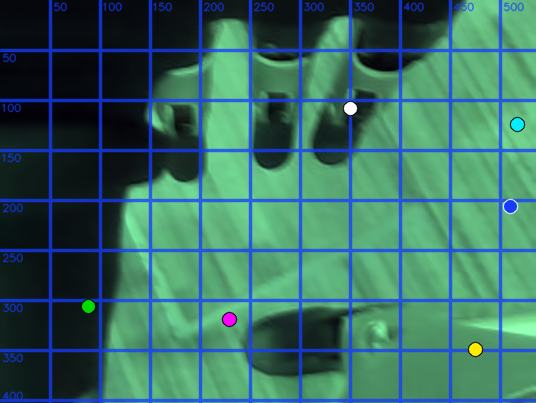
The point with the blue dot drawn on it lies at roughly 22.3 inches from the camera.
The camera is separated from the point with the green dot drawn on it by 2.5 inches.
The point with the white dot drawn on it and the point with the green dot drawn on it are 4.8 inches apart.
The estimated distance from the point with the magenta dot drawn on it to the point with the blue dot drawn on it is 12.1 inches.
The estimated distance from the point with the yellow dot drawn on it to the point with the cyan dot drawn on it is 19.3 inches.
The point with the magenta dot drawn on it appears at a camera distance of 22.3 inches.
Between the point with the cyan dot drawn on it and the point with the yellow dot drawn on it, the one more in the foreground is the point with the yellow dot drawn on it.
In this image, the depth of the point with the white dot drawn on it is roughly 6.6 inches.
